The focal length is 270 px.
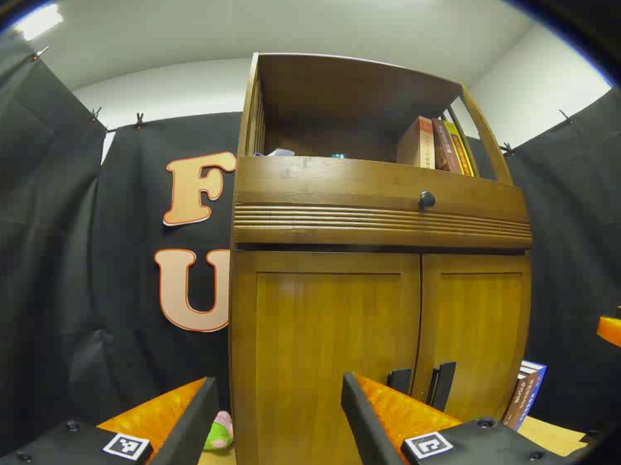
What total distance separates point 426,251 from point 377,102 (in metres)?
0.628

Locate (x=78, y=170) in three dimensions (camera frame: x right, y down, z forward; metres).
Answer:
(-0.841, -0.301, 0.682)

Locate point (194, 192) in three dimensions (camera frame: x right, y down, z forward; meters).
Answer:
(-0.398, -0.166, 0.853)

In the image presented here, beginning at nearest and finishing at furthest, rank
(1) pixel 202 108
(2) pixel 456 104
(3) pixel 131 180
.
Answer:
(2) pixel 456 104 < (3) pixel 131 180 < (1) pixel 202 108

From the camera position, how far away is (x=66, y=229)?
0.596 meters

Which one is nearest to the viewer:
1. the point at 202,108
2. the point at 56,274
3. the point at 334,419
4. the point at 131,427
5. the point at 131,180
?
the point at 131,427

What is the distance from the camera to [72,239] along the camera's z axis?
617mm

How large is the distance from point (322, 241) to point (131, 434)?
0.316m

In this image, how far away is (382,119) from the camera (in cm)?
82.8

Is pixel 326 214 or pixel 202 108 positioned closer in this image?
pixel 326 214

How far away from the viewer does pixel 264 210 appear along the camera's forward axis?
13.88 inches

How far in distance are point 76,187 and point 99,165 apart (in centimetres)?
20.1

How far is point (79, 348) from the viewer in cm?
51.4

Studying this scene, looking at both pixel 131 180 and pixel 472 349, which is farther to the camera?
pixel 131 180

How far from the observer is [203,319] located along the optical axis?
0.755 m

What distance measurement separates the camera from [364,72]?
61.8cm

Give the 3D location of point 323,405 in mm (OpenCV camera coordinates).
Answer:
(29, 283, 309)

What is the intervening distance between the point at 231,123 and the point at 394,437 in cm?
118.5

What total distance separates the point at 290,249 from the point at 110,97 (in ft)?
5.632

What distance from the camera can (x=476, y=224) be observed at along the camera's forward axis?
1.276 ft

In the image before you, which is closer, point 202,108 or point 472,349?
point 472,349

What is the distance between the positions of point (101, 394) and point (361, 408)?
96.4 centimetres

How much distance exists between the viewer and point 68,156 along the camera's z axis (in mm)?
619
